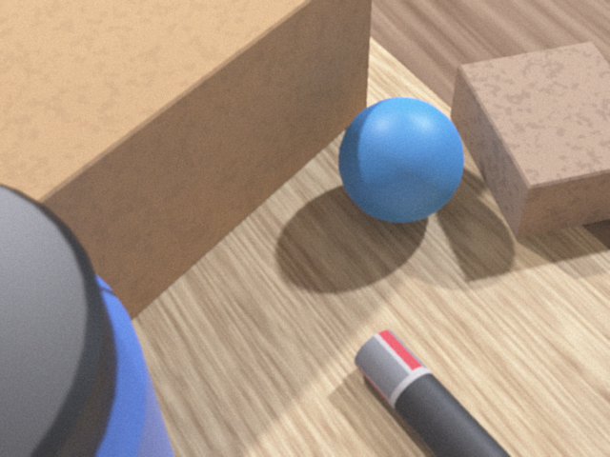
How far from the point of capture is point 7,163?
0.694 feet

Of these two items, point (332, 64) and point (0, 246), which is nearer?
point (0, 246)

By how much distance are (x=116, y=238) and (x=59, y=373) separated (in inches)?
4.94

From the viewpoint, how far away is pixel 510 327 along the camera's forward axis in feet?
0.84

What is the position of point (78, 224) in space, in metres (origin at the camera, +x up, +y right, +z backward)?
(0.001, -0.057, -0.219)

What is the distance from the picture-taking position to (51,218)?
13.0cm

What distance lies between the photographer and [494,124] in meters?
0.28

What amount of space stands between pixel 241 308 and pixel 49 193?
0.08 meters

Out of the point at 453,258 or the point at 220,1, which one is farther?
the point at 453,258

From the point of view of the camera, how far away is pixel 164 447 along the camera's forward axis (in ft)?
0.48

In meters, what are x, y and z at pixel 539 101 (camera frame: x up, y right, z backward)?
(0.042, 0.077, -0.284)

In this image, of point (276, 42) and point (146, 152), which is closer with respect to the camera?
point (146, 152)

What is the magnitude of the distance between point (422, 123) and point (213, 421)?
0.11 m

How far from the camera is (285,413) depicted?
0.24 meters

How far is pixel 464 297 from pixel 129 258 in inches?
4.00

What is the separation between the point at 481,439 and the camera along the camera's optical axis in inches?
8.61

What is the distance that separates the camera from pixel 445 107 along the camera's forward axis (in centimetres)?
32.0
